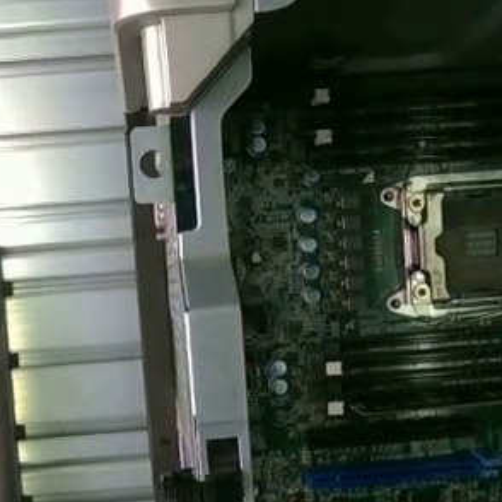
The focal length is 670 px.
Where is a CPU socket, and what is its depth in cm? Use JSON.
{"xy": [480, 229], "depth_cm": 34.9}
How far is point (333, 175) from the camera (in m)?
0.348
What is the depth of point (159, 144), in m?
0.215
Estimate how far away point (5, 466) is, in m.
0.367
